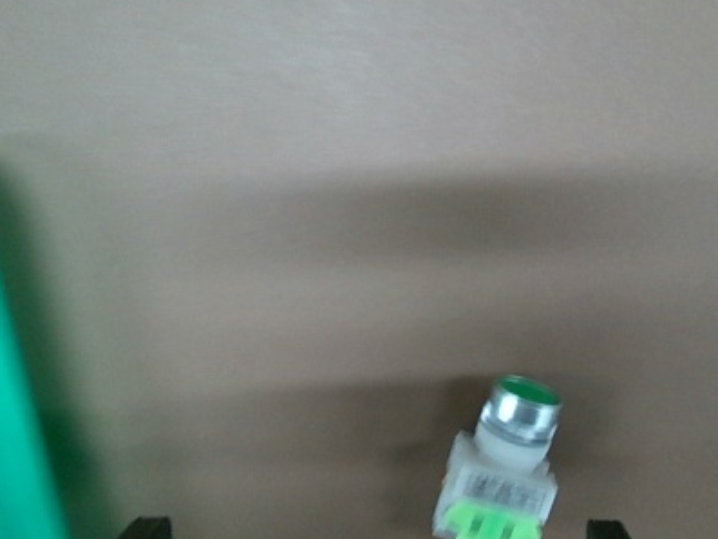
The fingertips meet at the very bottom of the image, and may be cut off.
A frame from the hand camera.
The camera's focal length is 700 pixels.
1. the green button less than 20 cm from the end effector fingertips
Yep
